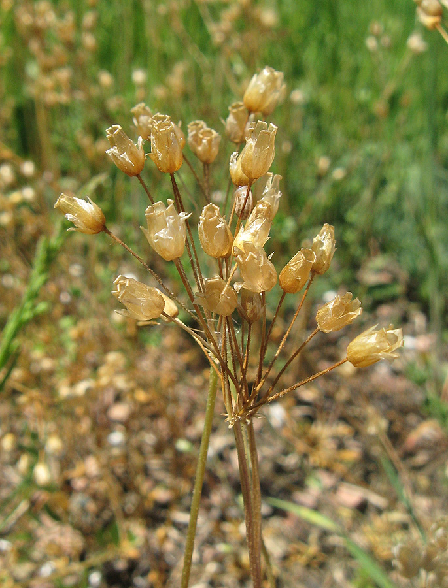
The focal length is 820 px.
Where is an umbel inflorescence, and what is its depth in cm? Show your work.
Location: (227, 247)
Opposite edges: (144, 106), (293, 388)
Apparent size = √((293 − 144)² + (388 − 106)²) = 319 px
Real size ≈ 3.3 cm
Depth = focal length × real size ÷ apparent size = 820 × 3.3 ÷ 319 = 8.5 cm
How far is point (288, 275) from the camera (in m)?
0.08
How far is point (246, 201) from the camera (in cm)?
8.7
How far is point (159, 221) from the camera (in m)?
0.08
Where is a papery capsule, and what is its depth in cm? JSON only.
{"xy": [258, 149], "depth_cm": 8.4}
